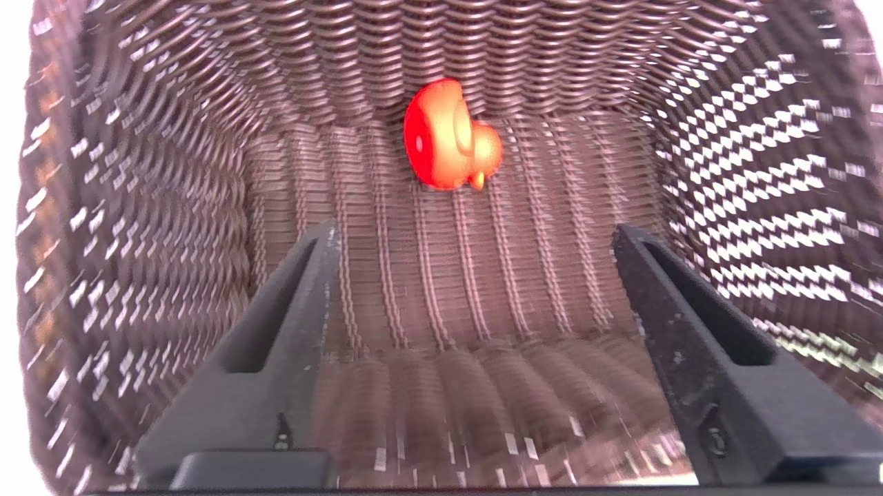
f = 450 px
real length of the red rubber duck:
0.056 metres.
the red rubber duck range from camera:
0.208 metres.
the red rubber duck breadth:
0.038 metres.
